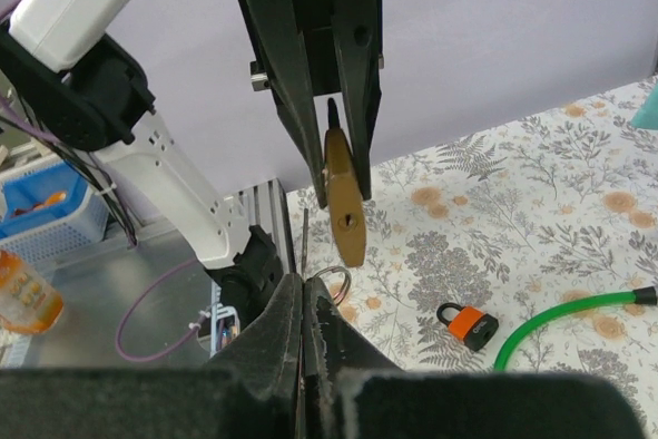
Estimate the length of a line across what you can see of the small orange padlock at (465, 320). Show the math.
Real size ≈ 7.3 cm
Edges: (443, 304), (490, 339)
Apparent size = sqrt((490 - 443)^2 + (339 - 304)^2) = 59 px
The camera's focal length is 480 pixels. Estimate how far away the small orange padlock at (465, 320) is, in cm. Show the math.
Distance = focal length * real size / apparent size = 480 * 7.3 / 59 = 59.4 cm
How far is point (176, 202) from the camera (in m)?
0.52
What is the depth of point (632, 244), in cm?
59.9
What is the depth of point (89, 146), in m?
0.45
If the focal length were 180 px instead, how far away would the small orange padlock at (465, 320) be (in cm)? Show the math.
Distance = focal length * real size / apparent size = 180 * 7.3 / 59 = 22.3 cm
